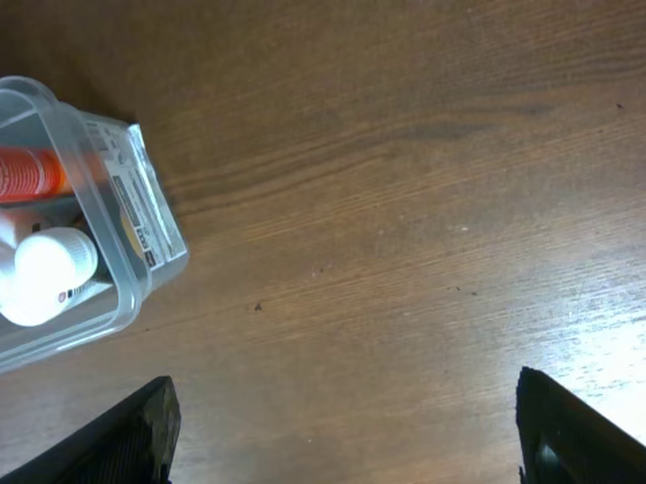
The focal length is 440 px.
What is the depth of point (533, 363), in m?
0.304
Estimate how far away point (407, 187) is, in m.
0.292
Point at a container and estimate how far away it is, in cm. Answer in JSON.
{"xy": [8, 114], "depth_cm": 22.1}
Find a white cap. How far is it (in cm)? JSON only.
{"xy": [57, 253], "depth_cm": 20.2}
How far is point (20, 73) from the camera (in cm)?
30.7
